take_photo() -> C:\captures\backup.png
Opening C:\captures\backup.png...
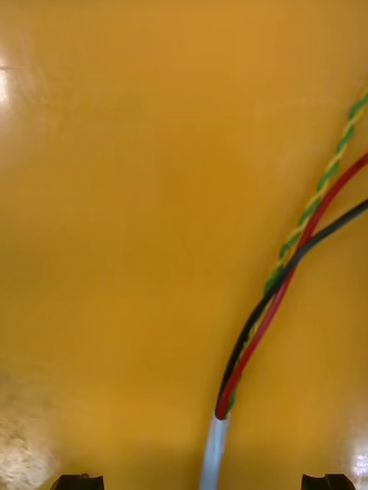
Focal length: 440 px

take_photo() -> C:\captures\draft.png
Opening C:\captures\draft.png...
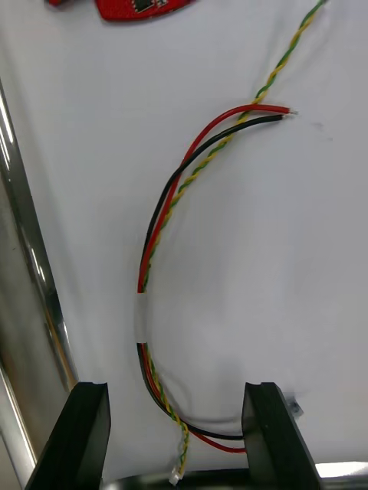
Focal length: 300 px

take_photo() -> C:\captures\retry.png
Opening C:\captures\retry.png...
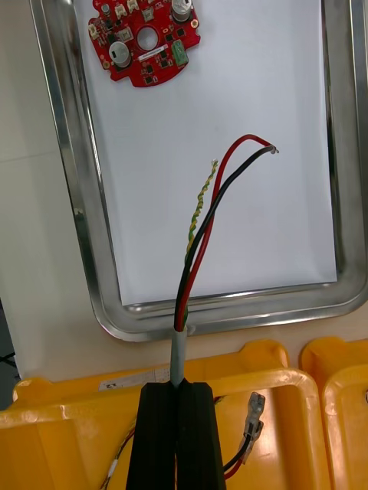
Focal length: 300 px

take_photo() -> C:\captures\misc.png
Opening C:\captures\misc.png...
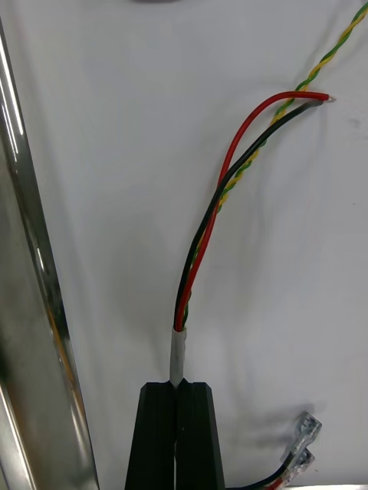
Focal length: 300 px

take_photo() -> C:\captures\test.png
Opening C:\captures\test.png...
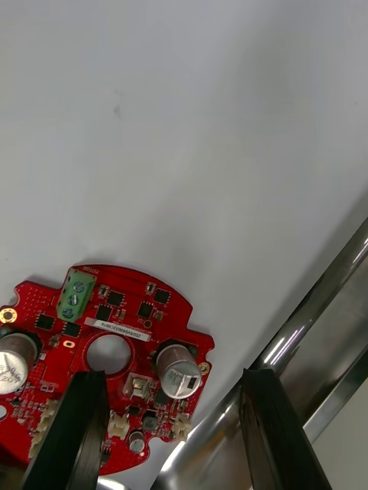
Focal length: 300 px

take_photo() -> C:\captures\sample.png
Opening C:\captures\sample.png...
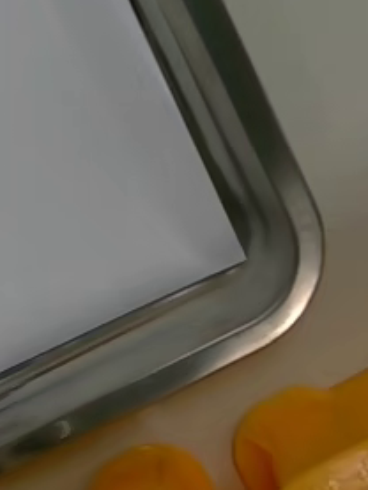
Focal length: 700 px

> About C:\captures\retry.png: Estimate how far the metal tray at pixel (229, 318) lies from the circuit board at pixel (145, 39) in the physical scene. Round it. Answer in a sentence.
The vector from the circuit board at pixel (145, 39) to the metal tray at pixel (229, 318) has a length of 26 cm.
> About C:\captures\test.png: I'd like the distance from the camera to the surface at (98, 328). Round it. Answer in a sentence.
The surface at (98, 328) lies at roughly 12 cm from the camera.
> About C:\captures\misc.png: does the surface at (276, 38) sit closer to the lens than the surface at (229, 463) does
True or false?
true
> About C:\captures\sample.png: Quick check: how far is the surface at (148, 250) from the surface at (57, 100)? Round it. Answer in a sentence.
The distance from the surface at (148, 250) to the surface at (57, 100) is 7 cm.
